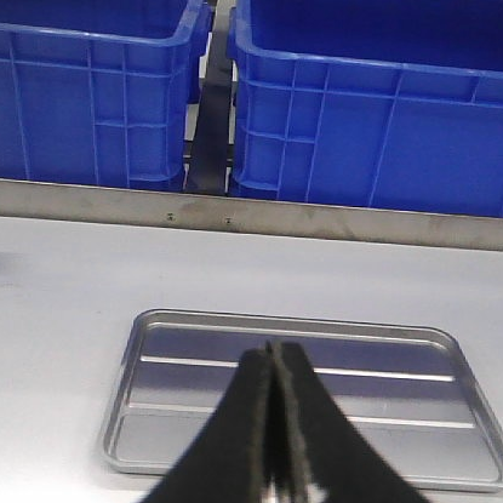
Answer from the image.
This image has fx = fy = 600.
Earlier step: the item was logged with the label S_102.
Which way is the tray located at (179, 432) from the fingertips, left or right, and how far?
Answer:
left 0.052 m
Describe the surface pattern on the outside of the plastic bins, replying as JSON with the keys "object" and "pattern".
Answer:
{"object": "plastic bins", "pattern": "raised horizontal and vertical ribs"}
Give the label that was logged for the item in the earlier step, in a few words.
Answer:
The label was S_102.
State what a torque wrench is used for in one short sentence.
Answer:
A torque wrench is used to tighten bolts or nuts to a set torque.
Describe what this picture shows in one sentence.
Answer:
A shallow silver metal tray sits on a white surface with blue plastic bins behind it, and a blurry dark gripper is in the foreground.
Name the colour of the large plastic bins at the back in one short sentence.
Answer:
The large plastic bins are blue.
